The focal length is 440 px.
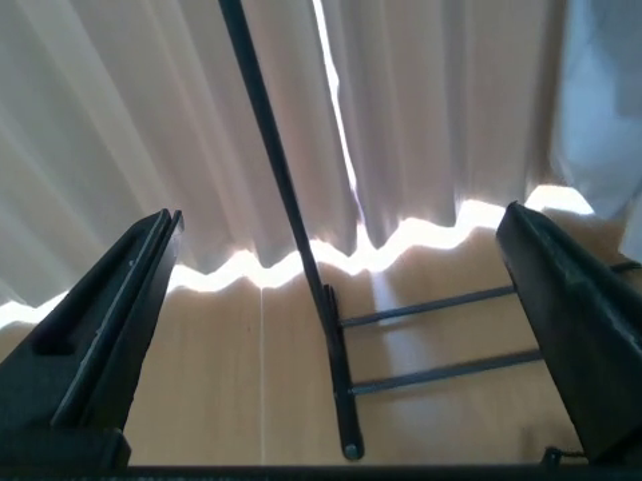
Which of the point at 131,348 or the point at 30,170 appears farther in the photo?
the point at 30,170

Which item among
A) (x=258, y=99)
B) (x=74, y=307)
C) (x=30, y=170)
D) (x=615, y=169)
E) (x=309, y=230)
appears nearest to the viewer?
(x=74, y=307)

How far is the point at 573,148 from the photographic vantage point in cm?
72.7

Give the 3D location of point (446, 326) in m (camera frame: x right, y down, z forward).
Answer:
(0.261, 0.182, 0.931)

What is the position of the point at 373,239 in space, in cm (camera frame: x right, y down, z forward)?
(12.4, -0.2, 106.4)

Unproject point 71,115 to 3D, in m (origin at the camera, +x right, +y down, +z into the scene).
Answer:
(-0.479, -0.240, 0.810)

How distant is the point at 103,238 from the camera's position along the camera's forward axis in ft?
3.267

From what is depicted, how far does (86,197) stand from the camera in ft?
3.008

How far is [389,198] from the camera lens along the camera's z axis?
1013 mm

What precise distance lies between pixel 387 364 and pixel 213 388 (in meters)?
0.377

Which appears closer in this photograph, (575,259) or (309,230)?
(575,259)

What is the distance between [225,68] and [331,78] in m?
0.193

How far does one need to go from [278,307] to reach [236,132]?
0.428m

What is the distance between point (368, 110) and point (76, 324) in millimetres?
800

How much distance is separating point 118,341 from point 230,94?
2.442 feet

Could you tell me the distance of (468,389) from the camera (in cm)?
83.3

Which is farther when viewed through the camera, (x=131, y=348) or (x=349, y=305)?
(x=349, y=305)

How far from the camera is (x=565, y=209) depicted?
1072mm

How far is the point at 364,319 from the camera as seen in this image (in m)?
0.973

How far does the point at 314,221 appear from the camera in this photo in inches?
41.10

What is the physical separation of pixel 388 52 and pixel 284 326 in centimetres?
61.8

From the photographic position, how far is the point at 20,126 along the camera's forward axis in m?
0.786

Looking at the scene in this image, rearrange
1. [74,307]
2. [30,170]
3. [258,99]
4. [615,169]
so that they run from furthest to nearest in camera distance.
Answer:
[30,170]
[615,169]
[258,99]
[74,307]
